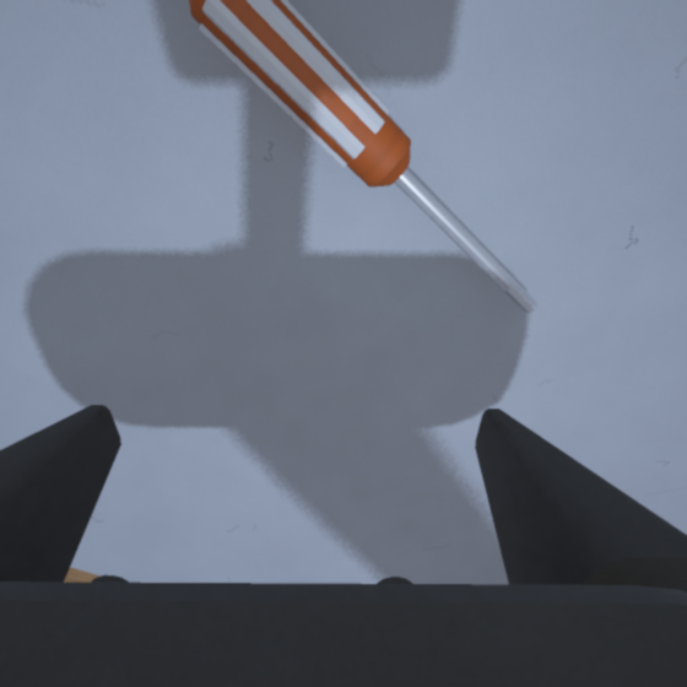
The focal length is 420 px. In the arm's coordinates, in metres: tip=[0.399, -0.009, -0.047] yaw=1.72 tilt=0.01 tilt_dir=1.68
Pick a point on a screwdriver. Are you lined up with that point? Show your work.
Screwdriver: at (333, 108)
Spot straight below the gripper: (304, 361)
Error right in the picture ≈ 0.009 m
Error up in the picture ≈ 0.067 m
Picture right, in the arm's axes = (cos(yaw), sin(yaw)) = (cos(1.72), sin(1.72)) = (-0.149, 0.989)
Picture up, in the arm's axes = (-sin(yaw), cos(yaw)) = (-0.989, -0.149)
Move = error right · picture right + error up · picture up = 0.009 · (-0.149, 0.989) + 0.067 · (-0.989, -0.149) = (-0.068, -0.001) m
New position = tip + move = (0.399, -0.009) + (-0.068, -0.001) = (0.331, -0.010) m
Distance to move = √((-0.068)² + (-0.001)²) = 0.068 m
Lined up (within 0.02 m)? 0.068 ≥ 0.02, so no
